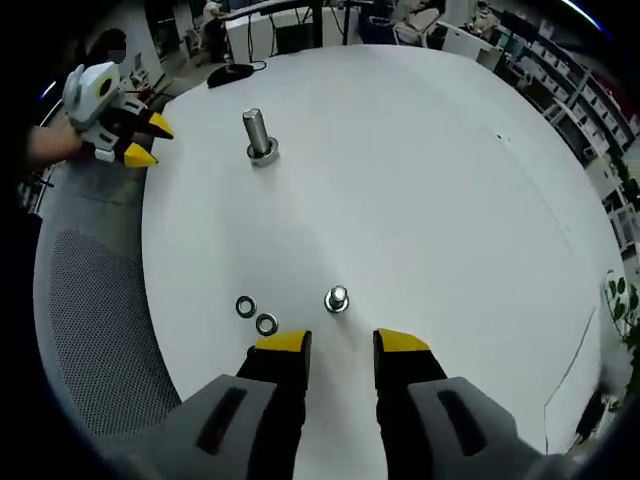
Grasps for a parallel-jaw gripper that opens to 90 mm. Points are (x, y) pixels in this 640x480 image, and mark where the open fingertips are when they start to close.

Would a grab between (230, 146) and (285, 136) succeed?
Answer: Yes

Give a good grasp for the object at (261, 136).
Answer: [[240, 146], [275, 124]]

